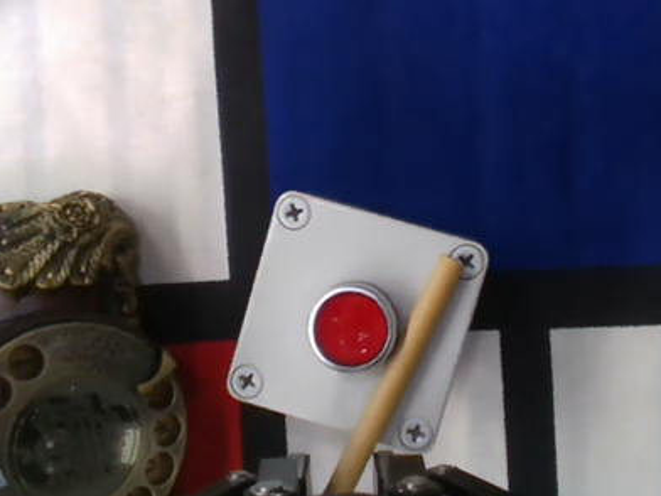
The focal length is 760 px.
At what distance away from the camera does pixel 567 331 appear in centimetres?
32.4

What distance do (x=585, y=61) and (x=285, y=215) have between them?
6.02 inches

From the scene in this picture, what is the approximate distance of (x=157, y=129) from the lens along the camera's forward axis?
1.130ft

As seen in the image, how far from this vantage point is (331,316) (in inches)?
9.62

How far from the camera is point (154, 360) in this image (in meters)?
0.283

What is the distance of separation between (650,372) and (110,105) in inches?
10.36

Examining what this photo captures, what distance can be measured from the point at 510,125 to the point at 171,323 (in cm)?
17.3

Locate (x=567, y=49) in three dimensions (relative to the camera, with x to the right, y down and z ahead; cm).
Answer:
(10.0, -8.3, 32.0)

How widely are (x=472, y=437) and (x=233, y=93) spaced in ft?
0.605

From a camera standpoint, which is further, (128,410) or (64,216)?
(64,216)

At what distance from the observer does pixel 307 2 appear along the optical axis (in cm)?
33.4

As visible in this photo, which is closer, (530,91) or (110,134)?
(530,91)

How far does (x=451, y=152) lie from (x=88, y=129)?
16.3cm

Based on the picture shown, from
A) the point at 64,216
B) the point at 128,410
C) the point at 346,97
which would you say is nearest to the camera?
the point at 128,410

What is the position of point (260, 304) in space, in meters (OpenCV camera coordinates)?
(-0.024, 0.019, 0.259)

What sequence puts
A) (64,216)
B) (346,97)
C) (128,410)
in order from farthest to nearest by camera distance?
1. (346,97)
2. (64,216)
3. (128,410)

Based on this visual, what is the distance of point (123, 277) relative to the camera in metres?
0.329

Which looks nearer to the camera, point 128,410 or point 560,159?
point 128,410

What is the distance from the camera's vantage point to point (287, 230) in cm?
25.7

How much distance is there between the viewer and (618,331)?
321 mm

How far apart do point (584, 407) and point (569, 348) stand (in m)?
0.026

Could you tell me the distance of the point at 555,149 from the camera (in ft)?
1.056

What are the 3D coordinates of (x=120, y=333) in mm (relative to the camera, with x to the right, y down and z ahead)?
(-76, 31, 277)
